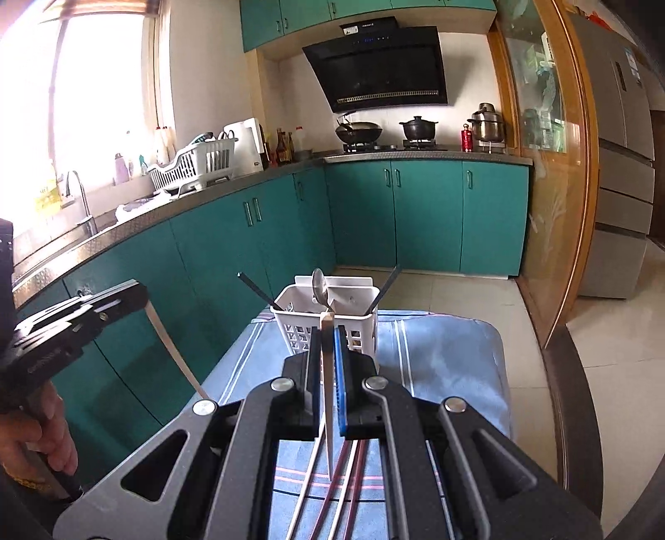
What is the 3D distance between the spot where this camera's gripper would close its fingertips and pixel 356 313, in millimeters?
262

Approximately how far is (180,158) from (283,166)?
49.9 centimetres

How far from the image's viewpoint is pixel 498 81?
1.149 m

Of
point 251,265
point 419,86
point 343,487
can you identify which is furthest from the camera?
point 419,86

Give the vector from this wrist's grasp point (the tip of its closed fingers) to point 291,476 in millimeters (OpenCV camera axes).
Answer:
(-51, 241, 129)

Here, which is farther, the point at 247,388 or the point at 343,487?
the point at 247,388

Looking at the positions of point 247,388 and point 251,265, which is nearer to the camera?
point 247,388

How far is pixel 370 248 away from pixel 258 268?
86.3 cm

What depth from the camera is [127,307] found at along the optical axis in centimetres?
13.3

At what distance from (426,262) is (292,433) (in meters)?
1.637

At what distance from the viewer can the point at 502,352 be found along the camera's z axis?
0.395 meters

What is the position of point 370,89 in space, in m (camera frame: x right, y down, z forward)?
(0.303, -1.304, 1.496)

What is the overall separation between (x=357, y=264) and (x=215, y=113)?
1407 millimetres

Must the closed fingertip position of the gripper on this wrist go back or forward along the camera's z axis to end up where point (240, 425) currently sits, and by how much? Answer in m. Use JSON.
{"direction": "back", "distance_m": 0.076}

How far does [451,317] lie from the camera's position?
47.7cm

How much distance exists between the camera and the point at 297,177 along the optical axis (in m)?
1.260

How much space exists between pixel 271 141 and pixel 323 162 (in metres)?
0.505

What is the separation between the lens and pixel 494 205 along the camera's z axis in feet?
4.008

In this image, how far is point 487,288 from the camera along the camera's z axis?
1.359 m

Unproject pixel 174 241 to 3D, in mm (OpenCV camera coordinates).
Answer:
(-459, -85, 658)

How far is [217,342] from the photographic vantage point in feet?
2.743

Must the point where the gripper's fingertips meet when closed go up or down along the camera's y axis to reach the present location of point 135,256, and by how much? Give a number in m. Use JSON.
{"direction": "up", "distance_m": 0.072}

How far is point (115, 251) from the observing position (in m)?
0.479

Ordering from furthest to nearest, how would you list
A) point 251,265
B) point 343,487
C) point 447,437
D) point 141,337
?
point 251,265, point 141,337, point 343,487, point 447,437

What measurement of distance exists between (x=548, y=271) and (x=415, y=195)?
2.847 ft

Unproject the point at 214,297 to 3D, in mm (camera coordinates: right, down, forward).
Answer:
(-398, 95, 823)

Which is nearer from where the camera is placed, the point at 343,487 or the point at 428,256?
the point at 343,487
